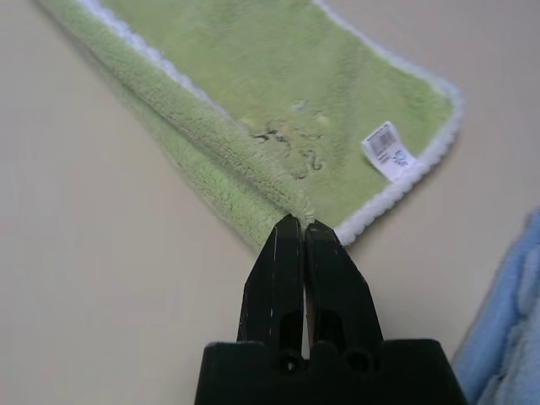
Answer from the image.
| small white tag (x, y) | (388, 149) |
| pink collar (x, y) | pink collar not visible |
